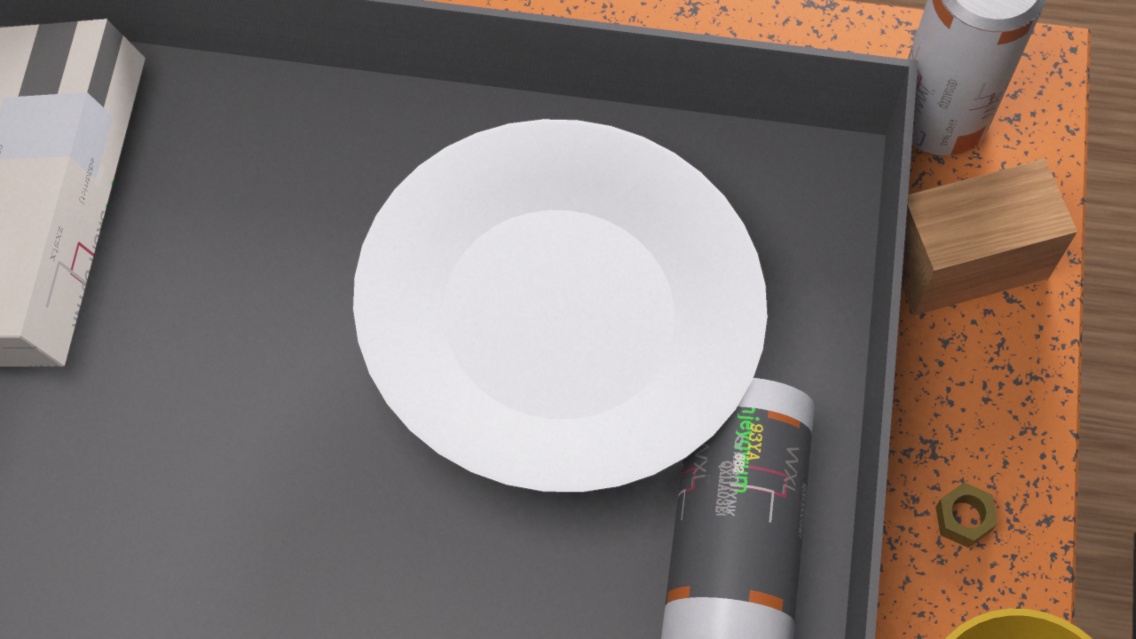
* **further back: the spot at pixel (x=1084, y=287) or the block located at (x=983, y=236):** the spot at pixel (x=1084, y=287)
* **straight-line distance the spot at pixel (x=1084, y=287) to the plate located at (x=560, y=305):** 47 inches
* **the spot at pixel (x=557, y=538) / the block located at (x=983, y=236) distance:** 10 inches
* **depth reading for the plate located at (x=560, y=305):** 35 inches
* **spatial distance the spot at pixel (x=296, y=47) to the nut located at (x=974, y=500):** 17 inches
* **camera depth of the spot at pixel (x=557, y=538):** 35 inches
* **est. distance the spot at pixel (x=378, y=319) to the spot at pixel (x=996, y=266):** 12 inches
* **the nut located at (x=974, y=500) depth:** 36 inches
